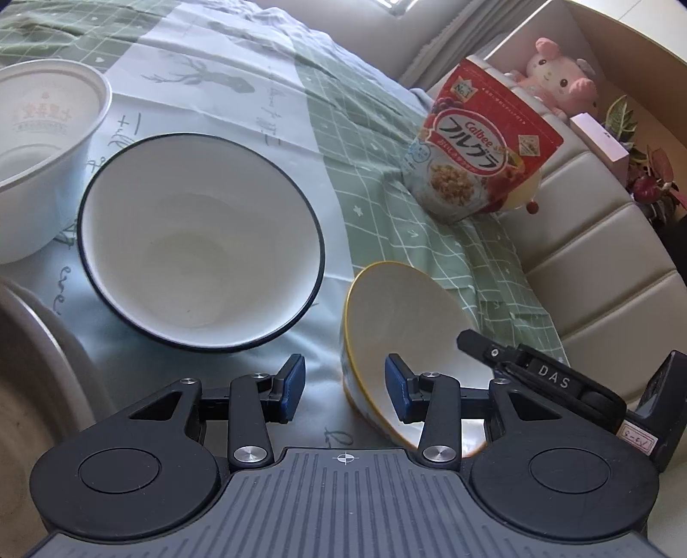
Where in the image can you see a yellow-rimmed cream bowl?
(408, 326)

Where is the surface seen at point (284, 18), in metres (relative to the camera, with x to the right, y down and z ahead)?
(-0.201, -0.882, 0.788)

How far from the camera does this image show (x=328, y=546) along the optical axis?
3.6cm

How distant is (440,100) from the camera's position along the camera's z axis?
0.47 meters

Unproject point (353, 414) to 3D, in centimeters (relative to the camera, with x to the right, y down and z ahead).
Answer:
(0.6, 9.3, 21.4)

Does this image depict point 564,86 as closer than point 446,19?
Yes

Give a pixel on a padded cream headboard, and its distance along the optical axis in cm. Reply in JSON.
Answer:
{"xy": [580, 241], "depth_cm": 57.7}

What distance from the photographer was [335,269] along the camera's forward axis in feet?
0.93

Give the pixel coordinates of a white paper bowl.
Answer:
(39,142)

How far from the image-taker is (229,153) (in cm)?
18.7

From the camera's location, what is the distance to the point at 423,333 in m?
0.20

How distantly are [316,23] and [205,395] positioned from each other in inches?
83.49

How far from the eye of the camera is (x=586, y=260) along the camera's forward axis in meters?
0.56

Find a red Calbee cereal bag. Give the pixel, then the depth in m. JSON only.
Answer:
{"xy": [477, 146], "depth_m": 0.454}

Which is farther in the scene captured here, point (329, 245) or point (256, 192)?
point (329, 245)

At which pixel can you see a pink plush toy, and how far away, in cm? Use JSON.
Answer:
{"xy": [558, 82], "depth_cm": 88.6}

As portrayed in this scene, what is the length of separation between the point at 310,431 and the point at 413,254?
0.833 feet

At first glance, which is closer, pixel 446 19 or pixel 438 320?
pixel 438 320

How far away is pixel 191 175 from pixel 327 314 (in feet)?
0.47

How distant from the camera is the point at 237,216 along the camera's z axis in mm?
191

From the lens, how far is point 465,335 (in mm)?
199

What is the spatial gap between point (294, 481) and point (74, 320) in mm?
168
